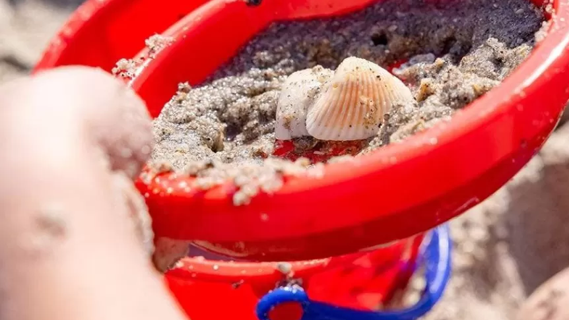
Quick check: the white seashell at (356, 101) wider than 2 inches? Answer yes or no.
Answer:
No
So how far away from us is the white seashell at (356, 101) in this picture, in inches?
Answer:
Approximately 15 inches
